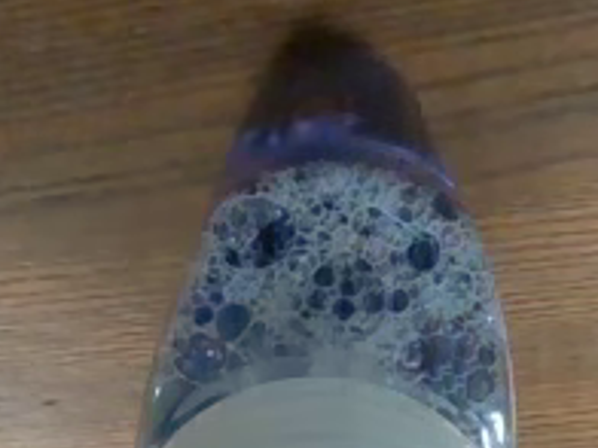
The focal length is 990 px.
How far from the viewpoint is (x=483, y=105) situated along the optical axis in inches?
8.15

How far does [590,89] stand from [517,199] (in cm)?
2.7

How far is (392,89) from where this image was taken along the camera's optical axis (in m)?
0.200

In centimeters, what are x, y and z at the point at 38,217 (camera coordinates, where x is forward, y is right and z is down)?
(22.0, -5.7, -0.1)

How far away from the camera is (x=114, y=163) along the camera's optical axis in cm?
21.5

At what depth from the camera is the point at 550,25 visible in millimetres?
201

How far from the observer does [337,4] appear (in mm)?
202

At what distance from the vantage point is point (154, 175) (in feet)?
0.708

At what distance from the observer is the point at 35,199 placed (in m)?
0.219

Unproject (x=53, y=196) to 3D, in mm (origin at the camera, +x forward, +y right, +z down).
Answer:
(218, -53, -6)

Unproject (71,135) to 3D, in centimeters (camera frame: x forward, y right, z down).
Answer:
(21.4, -4.8, -1.8)

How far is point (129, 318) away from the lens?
22.7 centimetres

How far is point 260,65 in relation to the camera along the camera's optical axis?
20.6 centimetres

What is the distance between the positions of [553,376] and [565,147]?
5.4cm
